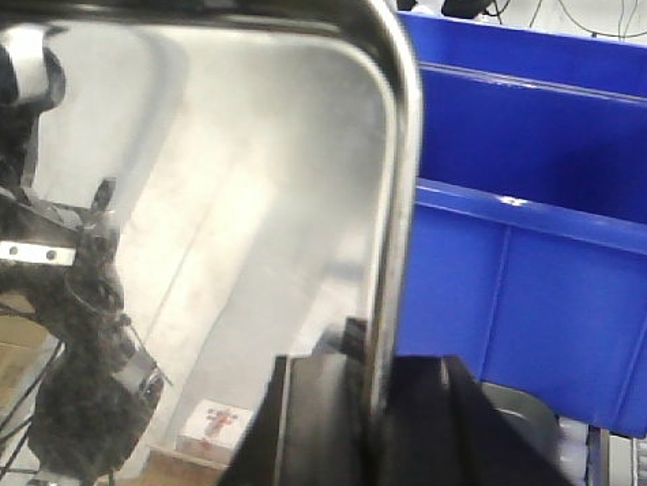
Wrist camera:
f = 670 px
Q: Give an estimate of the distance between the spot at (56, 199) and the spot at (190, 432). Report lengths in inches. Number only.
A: 2.9
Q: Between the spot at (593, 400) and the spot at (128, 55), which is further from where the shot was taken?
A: spot at (593, 400)
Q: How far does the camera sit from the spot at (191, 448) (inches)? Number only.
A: 7.1
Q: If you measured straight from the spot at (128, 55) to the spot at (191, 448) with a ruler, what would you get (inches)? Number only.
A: 4.1
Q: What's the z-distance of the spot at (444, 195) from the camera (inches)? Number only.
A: 17.9
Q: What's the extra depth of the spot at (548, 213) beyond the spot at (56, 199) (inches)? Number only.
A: 9.5
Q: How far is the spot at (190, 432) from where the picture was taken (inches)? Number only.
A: 7.0
